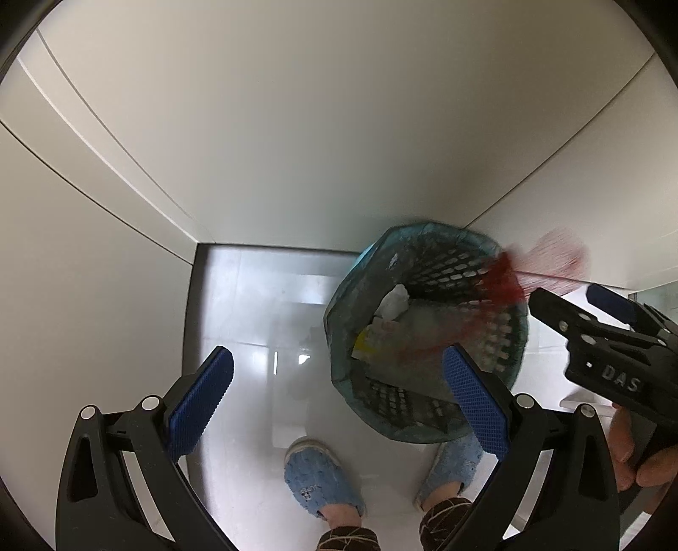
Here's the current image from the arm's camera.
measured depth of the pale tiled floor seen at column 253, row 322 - 52.5 centimeters
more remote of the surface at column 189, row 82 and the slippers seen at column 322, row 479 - the slippers seen at column 322, row 479
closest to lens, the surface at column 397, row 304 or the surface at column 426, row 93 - the surface at column 426, row 93
